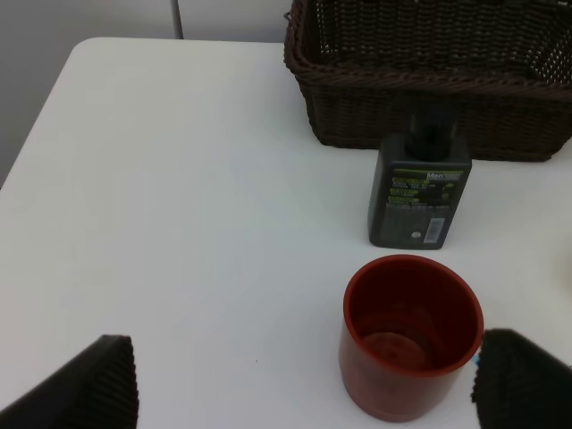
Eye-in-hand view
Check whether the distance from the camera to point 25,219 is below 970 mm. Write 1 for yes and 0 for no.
1
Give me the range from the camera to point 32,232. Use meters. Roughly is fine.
0.46 m
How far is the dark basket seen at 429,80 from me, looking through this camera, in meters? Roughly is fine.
0.44 m
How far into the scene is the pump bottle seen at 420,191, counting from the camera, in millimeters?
395 mm
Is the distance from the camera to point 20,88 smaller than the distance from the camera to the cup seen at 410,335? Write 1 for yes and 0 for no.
0
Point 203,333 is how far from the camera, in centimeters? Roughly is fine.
40 cm
